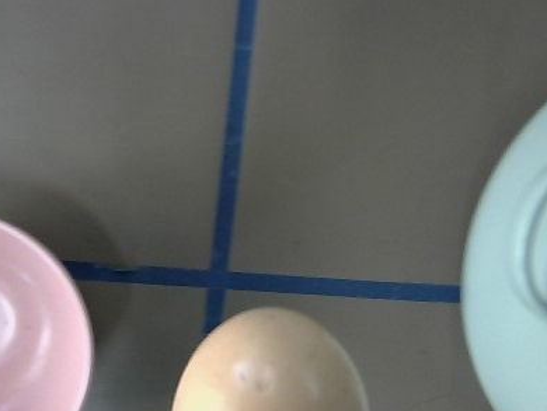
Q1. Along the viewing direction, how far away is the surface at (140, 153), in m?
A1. 0.328 meters

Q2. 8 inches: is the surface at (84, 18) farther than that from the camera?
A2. yes

